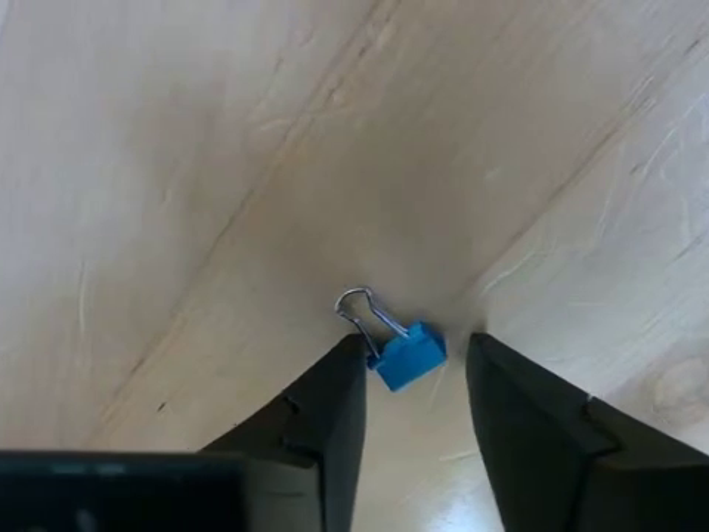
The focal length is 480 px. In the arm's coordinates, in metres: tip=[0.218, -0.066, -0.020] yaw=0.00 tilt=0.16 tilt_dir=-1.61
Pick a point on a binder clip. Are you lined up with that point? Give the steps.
Binder clip: pixel (408, 355)
Spot straight below the gripper: (403, 354)
Gap right in the image ≈ 0.000 m
Gap up in the image ≈ 0.005 m
Image right, in the arm's axes = (cos(yaw), sin(yaw)) = (cos(0.00), sin(0.00)) = (1.000, 0.000)
Image up, in the arm's axes = (-sin(yaw), cos(yaw)) = (0.000, 1.000)
Move = gap right * image right + gap up * image up = 0.000 * (1.000, 0.000) + 0.005 * (0.000, 1.000) = (0.000, 0.005) m
New position = tip + move = (0.218, -0.066) + (0.000, 0.005) = (0.218, -0.061) m
Length of the move = sqrt(0.000^2 + 0.005^2) = 0.005 m
Lined up (within 0.02 m)? 0.005 < 0.02, so yes
